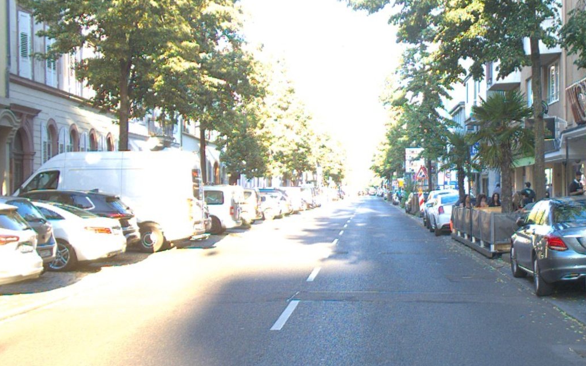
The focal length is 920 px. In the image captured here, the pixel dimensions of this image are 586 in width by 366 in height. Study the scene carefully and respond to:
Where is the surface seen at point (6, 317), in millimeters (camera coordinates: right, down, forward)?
(-3801, 1713, 12783)

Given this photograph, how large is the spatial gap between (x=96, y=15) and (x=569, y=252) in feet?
56.5

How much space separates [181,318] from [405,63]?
149 feet

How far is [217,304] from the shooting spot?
13404 millimetres

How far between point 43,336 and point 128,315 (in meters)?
1.74

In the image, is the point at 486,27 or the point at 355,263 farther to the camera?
the point at 355,263

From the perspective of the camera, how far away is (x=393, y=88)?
187 feet

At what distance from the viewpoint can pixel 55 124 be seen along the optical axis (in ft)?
121

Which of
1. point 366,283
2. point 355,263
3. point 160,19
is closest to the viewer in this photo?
point 366,283

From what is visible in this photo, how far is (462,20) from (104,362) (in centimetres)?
1139

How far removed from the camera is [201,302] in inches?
543

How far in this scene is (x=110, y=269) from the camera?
20184 mm

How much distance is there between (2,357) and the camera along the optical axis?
973cm

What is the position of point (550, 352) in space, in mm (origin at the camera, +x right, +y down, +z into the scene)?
(2643, 1656, 9251)

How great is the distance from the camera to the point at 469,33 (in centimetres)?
1821

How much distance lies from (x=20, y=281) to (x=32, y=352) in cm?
444

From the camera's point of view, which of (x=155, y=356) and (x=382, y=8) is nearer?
(x=155, y=356)

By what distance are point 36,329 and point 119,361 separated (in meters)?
2.97

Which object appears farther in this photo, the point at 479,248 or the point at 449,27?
the point at 479,248

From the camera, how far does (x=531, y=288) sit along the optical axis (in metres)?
15.1

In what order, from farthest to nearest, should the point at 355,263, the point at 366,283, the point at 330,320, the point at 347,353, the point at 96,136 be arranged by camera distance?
the point at 96,136 → the point at 355,263 → the point at 366,283 → the point at 330,320 → the point at 347,353

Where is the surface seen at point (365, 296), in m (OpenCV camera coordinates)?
(1.12, 1.67, 14.26)

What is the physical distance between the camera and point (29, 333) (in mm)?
11261
